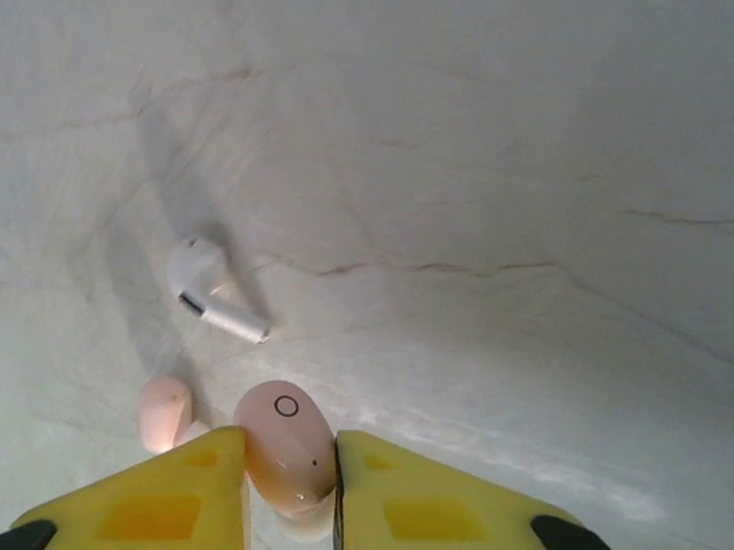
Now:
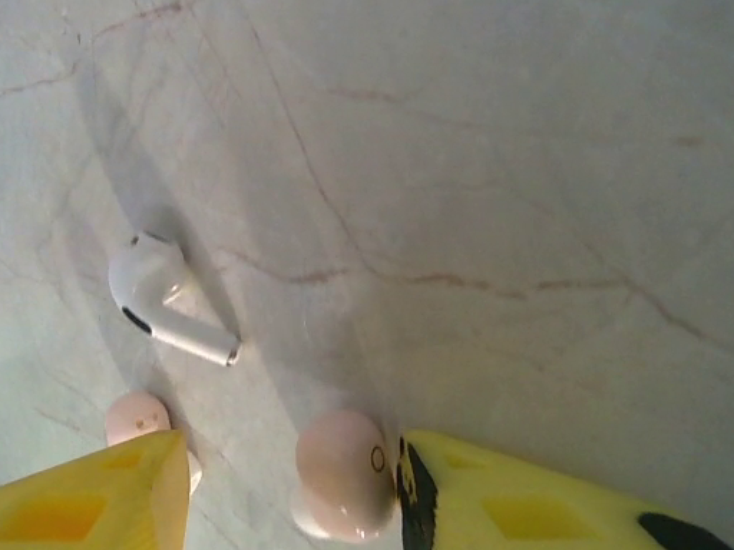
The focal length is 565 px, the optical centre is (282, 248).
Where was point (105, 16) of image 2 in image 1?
[179, 75]
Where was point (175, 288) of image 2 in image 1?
[218, 282]
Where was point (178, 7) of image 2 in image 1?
[246, 75]
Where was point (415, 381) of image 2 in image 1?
[411, 343]
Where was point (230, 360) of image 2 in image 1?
[262, 338]
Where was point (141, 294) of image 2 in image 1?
[197, 283]
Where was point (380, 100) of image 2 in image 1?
[398, 147]
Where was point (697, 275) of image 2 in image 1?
[592, 256]
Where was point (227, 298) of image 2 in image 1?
[260, 291]
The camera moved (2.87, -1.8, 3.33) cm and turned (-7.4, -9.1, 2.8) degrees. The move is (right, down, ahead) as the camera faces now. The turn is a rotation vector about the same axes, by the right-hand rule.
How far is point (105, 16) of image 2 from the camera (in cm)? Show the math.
Same point in image 1: (179, 75)
Lens distortion: small
Corrected for the turn = (179, 75) rotated by (7.4, 9.1, -2.8) degrees = (257, -1)
Disparity in x = 257 - 105 = 152 px
Pixels from centre = 257 - 282 = -25 px
Depth = (focal length · move right - pixels from centre · move ahead) / disparity = (565 · 2.87 - (-25) · 3.33) / 152 = (1621.55 - (-83.25)) / 152 = 1704.8 / 152 = 11.2 cm
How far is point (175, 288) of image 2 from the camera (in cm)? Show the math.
Same point in image 1: (218, 282)
Lens distortion: small
Corrected for the turn = (218, 282) rotated by (7.4, 9.1, -2.8) degrees = (308, 210)
Disparity in x = 308 - 175 = 133 px
Pixels from centre = 308 - 282 = 26 px
Depth = (focal length · move right - pixels from centre · move ahead) / disparity = (565 · 2.87 - 26 · 3.33) / 133 = (1621.55 - 86.58) / 133 = 1534.97 / 133 = 11.5 cm
